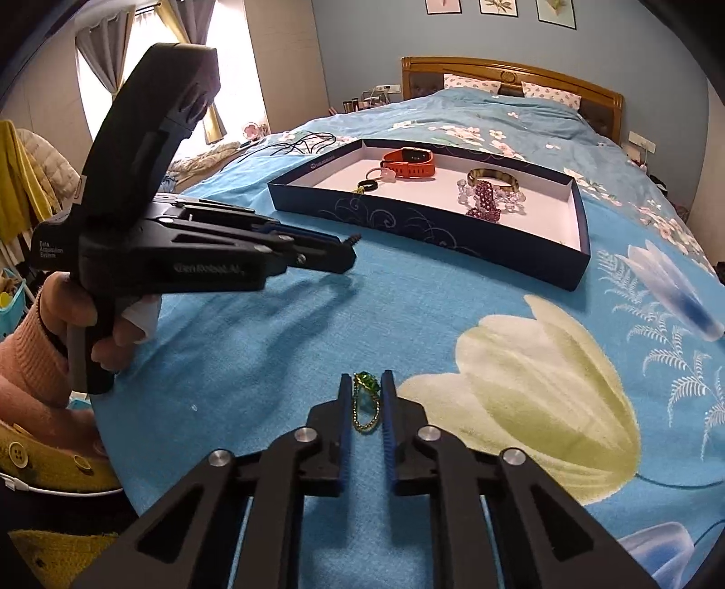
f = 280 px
Question: Which is nearest the camera out of the spot at pixel 574,220 and the spot at pixel 465,89?
Answer: spot at pixel 574,220

Question: How far away does the spot at pixel 334,196 sit from the point where this was shot, in mm? Digits only.
Answer: 224

Question: Which of the two, the spot at pixel 335,493 or the spot at pixel 299,232, is further from the camera?
Answer: spot at pixel 299,232

